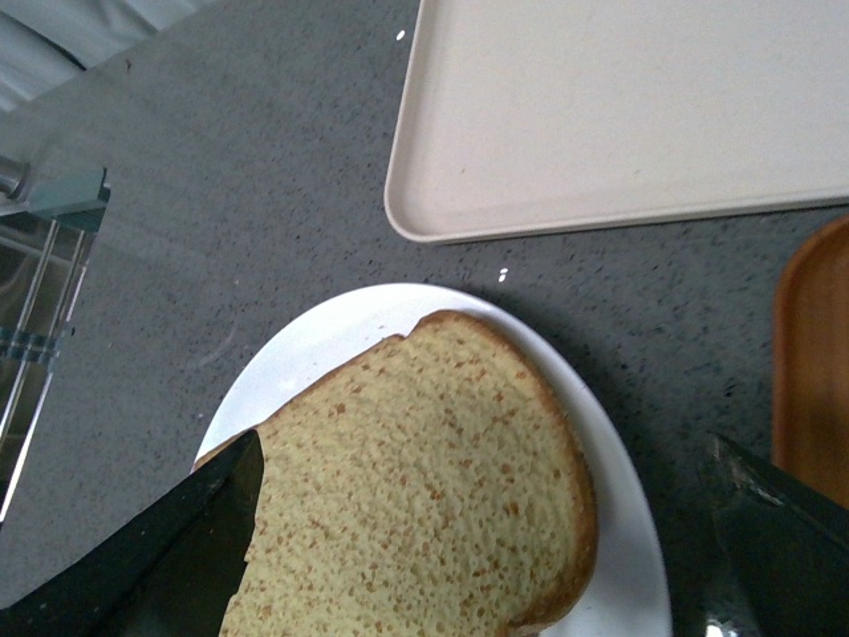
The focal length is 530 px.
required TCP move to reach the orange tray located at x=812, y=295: Right by 4.1 inches / up by 0.1 inches / forward by 2.3 inches
